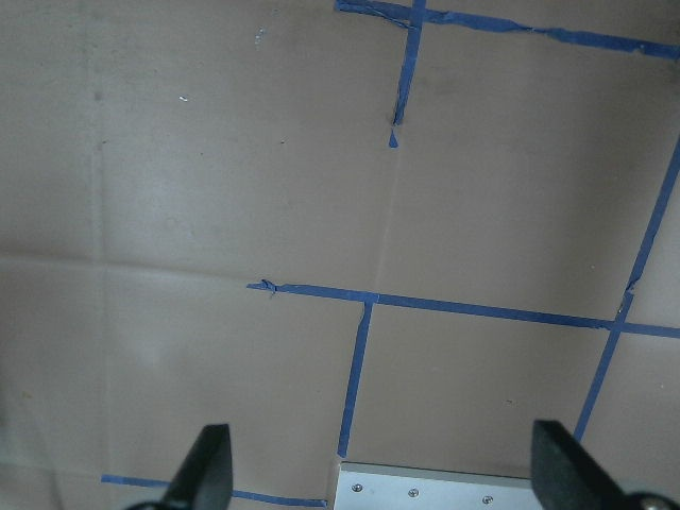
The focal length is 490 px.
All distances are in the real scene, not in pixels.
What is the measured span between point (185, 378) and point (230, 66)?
0.297m

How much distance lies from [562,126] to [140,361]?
0.440m

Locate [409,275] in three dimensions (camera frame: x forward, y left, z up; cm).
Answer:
(45.3, -6.2, -1.9)

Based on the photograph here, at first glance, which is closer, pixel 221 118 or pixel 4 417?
pixel 221 118

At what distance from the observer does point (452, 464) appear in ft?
1.735

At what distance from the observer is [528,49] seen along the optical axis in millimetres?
388

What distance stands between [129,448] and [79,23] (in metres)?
0.408

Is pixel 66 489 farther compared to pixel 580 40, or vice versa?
pixel 66 489

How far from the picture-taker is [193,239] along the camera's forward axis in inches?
17.35

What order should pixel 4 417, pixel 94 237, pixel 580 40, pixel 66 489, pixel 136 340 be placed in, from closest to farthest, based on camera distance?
pixel 580 40
pixel 94 237
pixel 136 340
pixel 4 417
pixel 66 489

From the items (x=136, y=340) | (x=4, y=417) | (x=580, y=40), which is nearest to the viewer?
(x=580, y=40)

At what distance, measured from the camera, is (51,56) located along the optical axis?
0.388 m

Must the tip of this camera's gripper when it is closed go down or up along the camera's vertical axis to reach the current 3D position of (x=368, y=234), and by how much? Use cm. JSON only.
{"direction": "up", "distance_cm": 7.6}

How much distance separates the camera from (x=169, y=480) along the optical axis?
0.535m

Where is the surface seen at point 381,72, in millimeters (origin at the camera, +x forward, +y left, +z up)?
(393, -32, 145)

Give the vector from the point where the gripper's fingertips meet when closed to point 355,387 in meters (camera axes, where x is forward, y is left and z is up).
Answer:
(0.334, -0.001, -0.075)

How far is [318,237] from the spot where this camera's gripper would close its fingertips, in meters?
0.292

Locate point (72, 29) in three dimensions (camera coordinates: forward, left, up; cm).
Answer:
(38.1, 20.9, 17.5)

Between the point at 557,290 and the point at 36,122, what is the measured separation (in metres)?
0.476

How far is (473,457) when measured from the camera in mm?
525

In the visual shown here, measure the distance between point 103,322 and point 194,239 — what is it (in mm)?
126

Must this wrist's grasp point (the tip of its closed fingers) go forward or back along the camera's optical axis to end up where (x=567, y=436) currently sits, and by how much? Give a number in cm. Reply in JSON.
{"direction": "back", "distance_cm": 2.8}

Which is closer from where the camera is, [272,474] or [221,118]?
[221,118]

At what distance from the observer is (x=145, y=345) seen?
0.478 meters

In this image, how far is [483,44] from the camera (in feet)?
1.267

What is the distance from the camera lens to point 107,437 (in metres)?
0.514

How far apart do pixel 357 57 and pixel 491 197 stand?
162 millimetres
